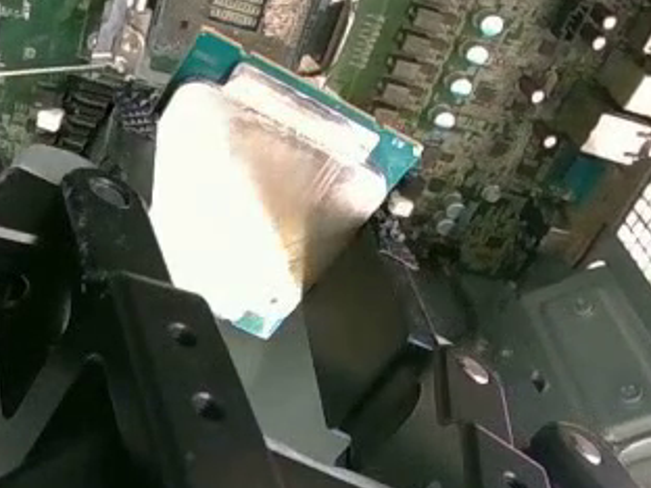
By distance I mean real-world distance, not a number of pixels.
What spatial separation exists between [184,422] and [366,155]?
8.0 cm

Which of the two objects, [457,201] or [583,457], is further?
[457,201]

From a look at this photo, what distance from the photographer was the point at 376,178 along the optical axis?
14.7 cm

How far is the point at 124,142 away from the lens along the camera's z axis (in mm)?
128

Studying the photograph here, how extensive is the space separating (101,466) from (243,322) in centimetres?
9.0

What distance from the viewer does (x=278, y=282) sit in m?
0.16

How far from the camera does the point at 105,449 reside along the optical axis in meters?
0.07

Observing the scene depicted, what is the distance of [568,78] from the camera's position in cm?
34.2

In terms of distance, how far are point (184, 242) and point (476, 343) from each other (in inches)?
8.71

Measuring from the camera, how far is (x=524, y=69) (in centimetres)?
33.8

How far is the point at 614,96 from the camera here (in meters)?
0.33

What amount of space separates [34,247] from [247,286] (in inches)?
2.35

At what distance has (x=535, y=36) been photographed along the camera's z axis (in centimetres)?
33.1

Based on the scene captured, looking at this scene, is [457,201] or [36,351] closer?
[36,351]

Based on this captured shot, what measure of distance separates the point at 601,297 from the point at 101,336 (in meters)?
0.27

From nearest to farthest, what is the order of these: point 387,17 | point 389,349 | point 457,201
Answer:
1. point 389,349
2. point 387,17
3. point 457,201

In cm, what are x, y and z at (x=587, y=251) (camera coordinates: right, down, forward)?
(10.5, 0.3, 35.7)

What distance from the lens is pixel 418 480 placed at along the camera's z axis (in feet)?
0.34

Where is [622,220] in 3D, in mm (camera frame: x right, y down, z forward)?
(114, -9, 342)

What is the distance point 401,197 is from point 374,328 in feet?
0.71

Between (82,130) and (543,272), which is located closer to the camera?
(82,130)

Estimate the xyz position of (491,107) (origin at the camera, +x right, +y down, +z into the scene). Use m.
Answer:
(0.065, -0.055, 0.346)

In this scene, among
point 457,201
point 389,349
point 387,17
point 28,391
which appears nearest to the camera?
point 28,391
